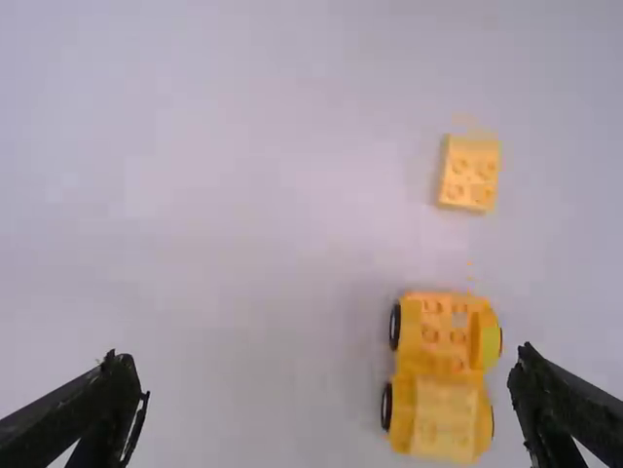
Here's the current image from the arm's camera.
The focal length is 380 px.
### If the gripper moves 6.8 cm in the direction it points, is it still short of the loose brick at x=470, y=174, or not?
yep

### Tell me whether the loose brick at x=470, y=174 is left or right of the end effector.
right

